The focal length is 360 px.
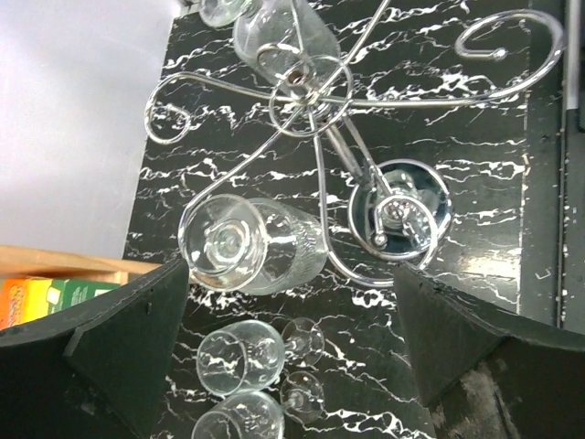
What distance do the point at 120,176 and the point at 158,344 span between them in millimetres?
701

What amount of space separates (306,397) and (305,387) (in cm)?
1.3

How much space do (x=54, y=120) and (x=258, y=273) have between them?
1.959 ft

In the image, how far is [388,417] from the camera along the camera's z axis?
45.8 cm

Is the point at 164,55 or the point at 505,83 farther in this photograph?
the point at 164,55

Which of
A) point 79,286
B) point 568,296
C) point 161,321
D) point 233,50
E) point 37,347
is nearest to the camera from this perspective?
point 37,347

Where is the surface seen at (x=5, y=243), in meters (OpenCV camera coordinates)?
(-0.450, 0.033, 0.549)

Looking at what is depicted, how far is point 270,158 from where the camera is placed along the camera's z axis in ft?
2.041

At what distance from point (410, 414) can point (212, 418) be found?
9.85 inches

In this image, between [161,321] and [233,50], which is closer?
[161,321]

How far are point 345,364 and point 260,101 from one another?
46.9 cm

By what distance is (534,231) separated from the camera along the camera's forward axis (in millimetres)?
432

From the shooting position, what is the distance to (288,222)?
0.763ft

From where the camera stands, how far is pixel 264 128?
0.640 meters

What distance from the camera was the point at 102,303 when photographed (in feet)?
0.307

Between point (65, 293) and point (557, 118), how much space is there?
0.614 metres

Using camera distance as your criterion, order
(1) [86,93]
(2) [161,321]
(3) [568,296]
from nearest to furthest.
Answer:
(2) [161,321], (3) [568,296], (1) [86,93]

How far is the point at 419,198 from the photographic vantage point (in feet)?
1.566

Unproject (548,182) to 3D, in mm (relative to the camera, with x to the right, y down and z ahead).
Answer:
(317, -50, 439)

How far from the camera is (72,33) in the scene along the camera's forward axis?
2.059ft

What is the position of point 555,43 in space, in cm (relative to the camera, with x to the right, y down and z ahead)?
(33.4, -22.9, 45.1)

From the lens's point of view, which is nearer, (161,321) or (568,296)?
(161,321)

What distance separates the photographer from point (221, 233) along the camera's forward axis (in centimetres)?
21.0
